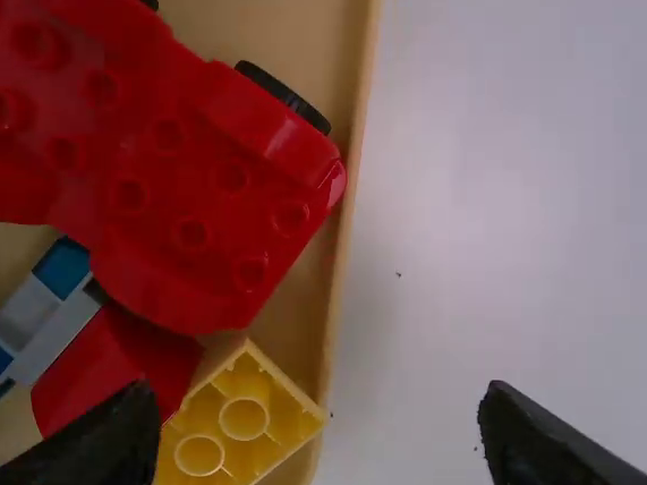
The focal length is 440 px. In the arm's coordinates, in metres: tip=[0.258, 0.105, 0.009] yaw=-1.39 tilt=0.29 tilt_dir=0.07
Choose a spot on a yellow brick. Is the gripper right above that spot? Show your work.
Yellow brick: at (238, 425)
Going straight down, the gripper lands at: (310, 340)
Offset right in the image ≈ -0.020 m
Offset up in the image ≈ -0.016 m
Image right, in the arm's axes = (cos(yaw), sin(yaw)) = (cos(-1.39), sin(-1.39)) = (0.180, -0.984)
Image up, in the arm's axes = (-sin(yaw), cos(yaw)) = (0.984, 0.180)
Move = offset right · image right + offset up · image up = -0.020 · (0.180, -0.984) + (-0.016) · (0.984, 0.180) = (-0.019, 0.017) m
Target = tip + move = (0.258, 0.105) + (-0.019, 0.017) = (0.239, 0.122) m
Length of the move = √((-0.019)² + 0.017²) = 0.025 m
Lined up (within 0.02 m)? 0.025 ≥ 0.02, so no
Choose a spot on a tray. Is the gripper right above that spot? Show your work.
Tray: at (351, 179)
Going straight down, the gripper lands at: (310, 340)
Offset right in the image ≈ 0.010 m
Offset up in the image ≈ 0.047 m
Image right, in the arm's axes = (cos(yaw), sin(yaw)) = (cos(-1.39), sin(-1.39)) = (0.180, -0.984)
Image up, in the arm's axes = (-sin(yaw), cos(yaw)) = (0.984, 0.180)
Move = offset right · image right + offset up · image up = 0.010 · (0.180, -0.984) + 0.047 · (0.984, 0.180) = (0.048, -0.001) m
Target = tip + move = (0.258, 0.105) + (0.048, -0.001) = (0.306, 0.104) m
Length of the move = √(0.048² + (-0.001)²) = 0.048 m
Lined up (within 0.02 m)? 0.048 ≥ 0.02, so no
